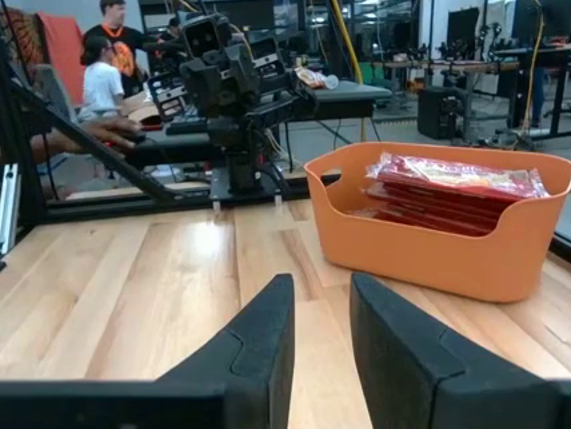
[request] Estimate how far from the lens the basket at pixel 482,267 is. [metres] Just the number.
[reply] 0.416
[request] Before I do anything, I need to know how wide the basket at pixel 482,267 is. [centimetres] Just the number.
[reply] 24.3
